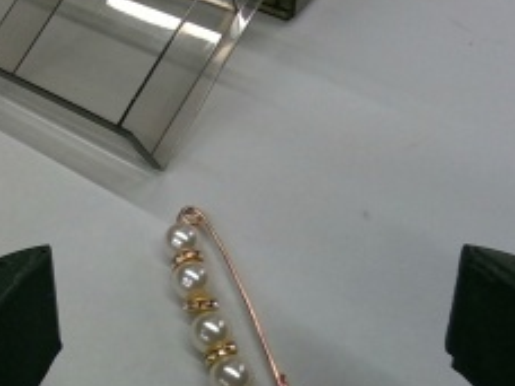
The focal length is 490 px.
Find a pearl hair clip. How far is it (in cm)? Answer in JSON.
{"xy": [231, 378], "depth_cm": 13.0}
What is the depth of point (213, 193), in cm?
16.7
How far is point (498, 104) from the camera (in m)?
0.183
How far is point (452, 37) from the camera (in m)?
0.203
